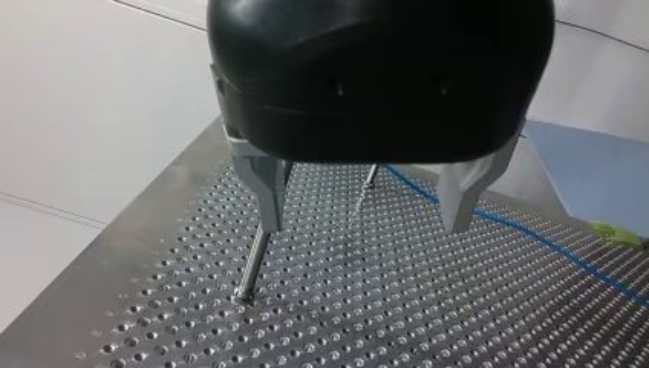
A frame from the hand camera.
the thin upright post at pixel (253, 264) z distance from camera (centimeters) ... 37
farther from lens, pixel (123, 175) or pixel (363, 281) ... pixel (123, 175)
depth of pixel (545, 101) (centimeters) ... 146
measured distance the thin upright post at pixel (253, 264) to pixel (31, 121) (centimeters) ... 127
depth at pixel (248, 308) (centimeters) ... 37
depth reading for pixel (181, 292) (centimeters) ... 37
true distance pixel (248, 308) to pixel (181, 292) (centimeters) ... 5
